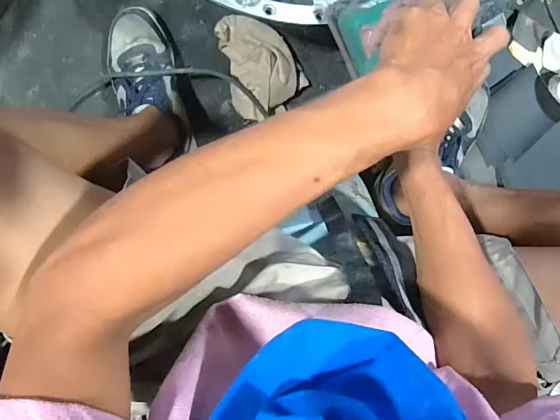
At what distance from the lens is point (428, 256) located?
1.187 ft

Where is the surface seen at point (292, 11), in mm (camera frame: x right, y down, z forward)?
(11, -204, 397)

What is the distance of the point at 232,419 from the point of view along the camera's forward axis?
0.20 metres

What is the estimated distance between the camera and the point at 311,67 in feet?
1.94

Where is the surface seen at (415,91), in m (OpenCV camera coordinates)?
(0.082, -0.074, 0.242)

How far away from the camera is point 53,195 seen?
25.6cm

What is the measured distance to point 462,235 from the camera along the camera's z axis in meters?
0.35

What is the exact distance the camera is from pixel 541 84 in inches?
23.33

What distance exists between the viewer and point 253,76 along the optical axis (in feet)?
1.83

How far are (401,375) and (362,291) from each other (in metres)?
0.12

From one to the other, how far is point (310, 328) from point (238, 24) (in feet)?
1.50

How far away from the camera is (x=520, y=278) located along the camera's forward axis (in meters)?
0.35

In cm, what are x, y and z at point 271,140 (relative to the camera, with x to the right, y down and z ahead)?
(-0.5, -3.7, 22.2)

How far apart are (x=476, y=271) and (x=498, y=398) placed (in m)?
0.11

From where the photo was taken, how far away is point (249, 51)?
547 mm
